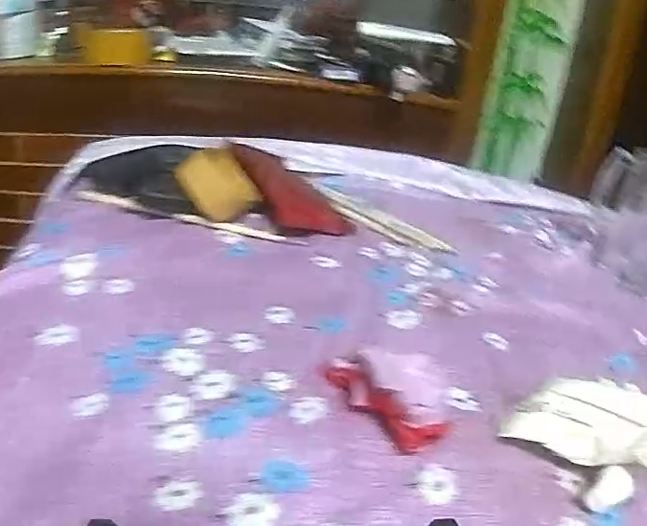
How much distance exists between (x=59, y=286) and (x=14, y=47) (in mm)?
709

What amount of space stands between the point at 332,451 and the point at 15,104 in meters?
0.826

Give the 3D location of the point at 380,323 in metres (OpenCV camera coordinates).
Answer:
(0.041, 0.043, 0.426)

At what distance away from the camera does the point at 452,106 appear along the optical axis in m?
0.952

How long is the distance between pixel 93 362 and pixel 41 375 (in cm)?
3.3

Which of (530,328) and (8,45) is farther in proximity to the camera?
(8,45)

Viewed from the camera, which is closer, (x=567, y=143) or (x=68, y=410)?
(x=68, y=410)

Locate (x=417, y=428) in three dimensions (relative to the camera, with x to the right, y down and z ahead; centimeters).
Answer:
(5.0, 8.6, 30.0)

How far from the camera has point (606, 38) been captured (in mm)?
949

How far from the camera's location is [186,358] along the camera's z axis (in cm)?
34.5

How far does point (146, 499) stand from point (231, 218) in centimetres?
32.1

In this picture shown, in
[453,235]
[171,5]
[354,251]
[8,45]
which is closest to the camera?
[354,251]

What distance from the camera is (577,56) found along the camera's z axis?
1.043 metres

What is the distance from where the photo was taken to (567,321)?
1.619 feet

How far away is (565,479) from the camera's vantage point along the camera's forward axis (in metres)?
0.308

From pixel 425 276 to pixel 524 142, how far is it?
75.7cm

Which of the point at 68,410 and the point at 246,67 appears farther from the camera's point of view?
the point at 246,67

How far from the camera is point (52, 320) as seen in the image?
34.9 centimetres

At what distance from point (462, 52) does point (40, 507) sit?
93.3 centimetres

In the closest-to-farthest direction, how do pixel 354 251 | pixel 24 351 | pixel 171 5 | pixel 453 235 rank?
1. pixel 24 351
2. pixel 354 251
3. pixel 453 235
4. pixel 171 5

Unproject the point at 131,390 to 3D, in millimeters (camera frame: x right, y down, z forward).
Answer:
(-106, 69, 309)

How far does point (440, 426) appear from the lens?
31.0 centimetres

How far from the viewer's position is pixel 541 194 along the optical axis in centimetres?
78.9
